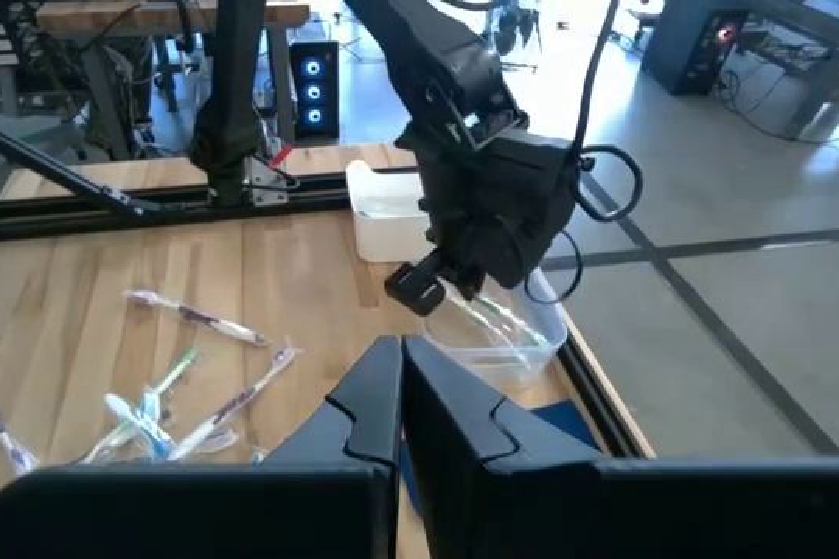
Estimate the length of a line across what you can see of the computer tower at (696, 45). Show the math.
True size ~ 43.1 cm
Edges: (656, 28), (724, 58)
Size in pixels = sqrt((724 - 656)**2 + (58 - 28)**2) = 74 px
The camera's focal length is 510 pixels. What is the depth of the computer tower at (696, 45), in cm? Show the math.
Depth = focal length * true size / size in pixels = 510 * 43.1 / 74 = 297.0 cm
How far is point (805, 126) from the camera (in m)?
2.644
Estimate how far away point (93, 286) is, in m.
0.637
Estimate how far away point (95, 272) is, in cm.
65.6
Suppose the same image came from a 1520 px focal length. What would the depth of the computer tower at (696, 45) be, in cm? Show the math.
Depth = focal length * true size / size in pixels = 1520 * 43.1 / 74 = 885.3 cm
